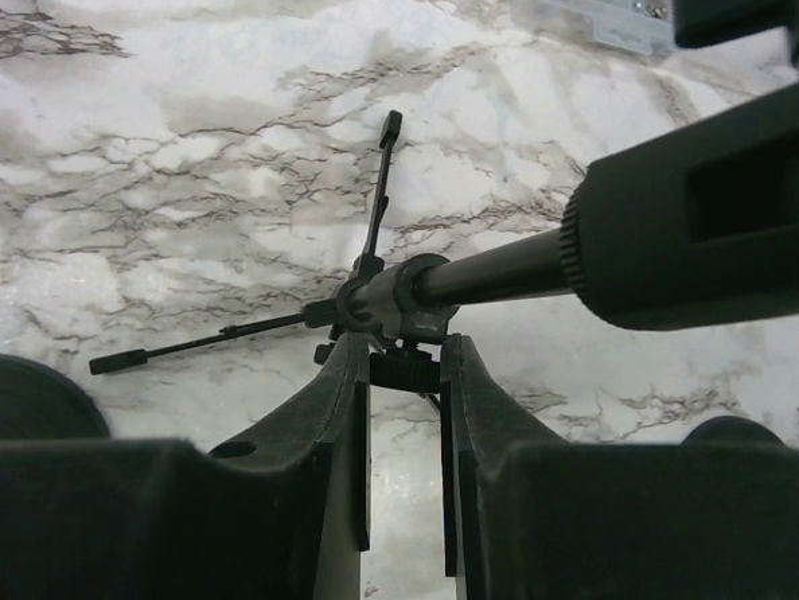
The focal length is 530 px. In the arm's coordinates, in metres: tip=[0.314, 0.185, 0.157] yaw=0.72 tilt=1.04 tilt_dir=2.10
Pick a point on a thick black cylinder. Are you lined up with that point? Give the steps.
Thick black cylinder: at (521, 269)
Going straight down, the gripper lands at: (412, 349)
Offset right in the image ≈ 0.001 m
Offset up in the image ≈ 0.012 m
Image right, in the arm's axes = (cos(yaw), sin(yaw)) = (cos(0.72), sin(0.72)) = (0.752, 0.659)
Image up, in the arm's axes = (-sin(yaw), cos(yaw)) = (-0.659, 0.752)
Move = offset right × image right + offset up × image up = 0.001 × (0.752, 0.659) + 0.012 × (-0.659, 0.752) = (-0.007, 0.010) m
Goal = tip + move = (0.314, 0.185) + (-0.007, 0.010) = (0.307, 0.195) m
Length of the move = √((-0.007)² + 0.010²) = 0.012 m
Lined up (within 0.02 m)? 0.012 < 0.02, so yes
